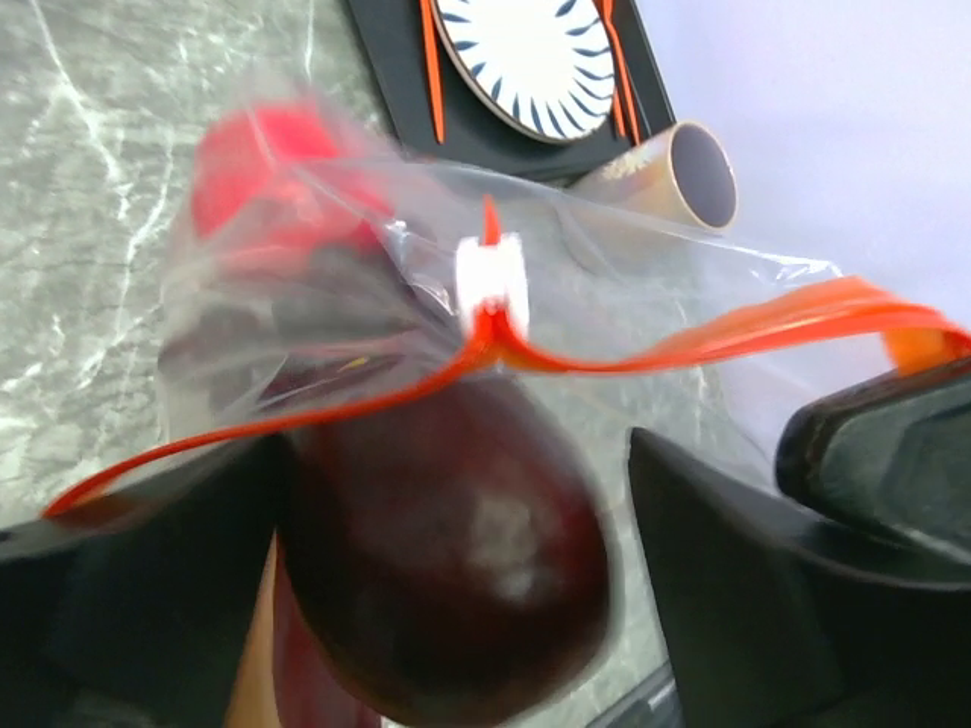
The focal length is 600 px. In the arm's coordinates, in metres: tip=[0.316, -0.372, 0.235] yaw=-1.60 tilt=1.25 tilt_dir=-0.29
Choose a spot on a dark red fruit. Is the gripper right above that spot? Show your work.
Dark red fruit: pixel (446, 557)
Where the gripper would land: (459, 438)
Error right in the image ≈ -0.018 m
Error up in the image ≈ -0.028 m
Image right, in the arm's axes = (cos(yaw), sin(yaw)) = (cos(-1.60), sin(-1.60)) = (-0.029, -1.000)
Image up, in the arm's axes = (-sin(yaw), cos(yaw)) = (1.000, -0.029)
Move = error right × image right + error up × image up = -0.018 × (-0.029, -1.000) + (-0.028) × (1.000, -0.029) = (-0.027, 0.019) m
Target = tip + move = (0.316, -0.372) + (-0.027, 0.019) = (0.289, -0.353) m
Length of the move = √((-0.027)² + 0.019²) = 0.033 m
Lined up (within 0.02 m)? 0.033 ≥ 0.02, so no
